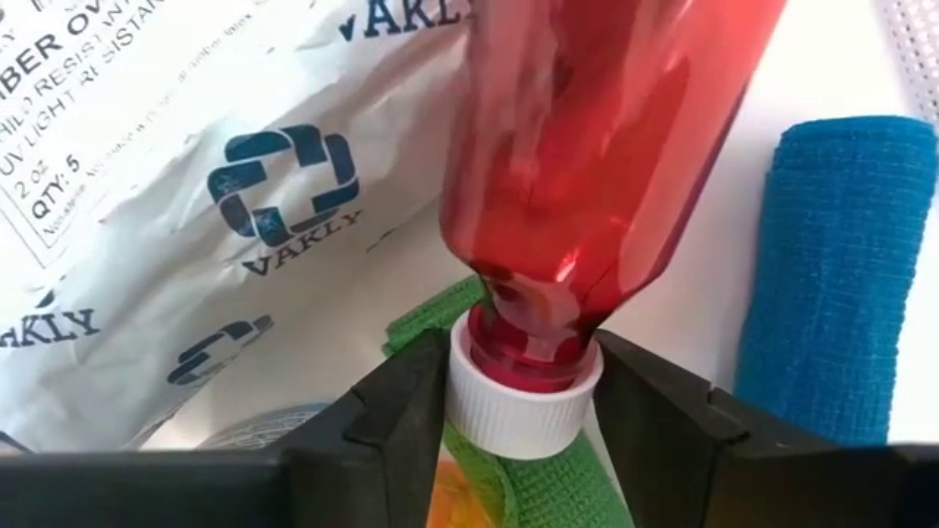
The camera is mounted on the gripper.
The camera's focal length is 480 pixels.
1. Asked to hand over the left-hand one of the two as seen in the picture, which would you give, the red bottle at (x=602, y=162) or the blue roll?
the red bottle
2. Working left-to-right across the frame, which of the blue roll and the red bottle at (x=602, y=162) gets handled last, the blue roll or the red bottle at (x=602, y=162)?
the blue roll
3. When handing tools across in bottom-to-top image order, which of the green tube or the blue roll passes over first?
the green tube
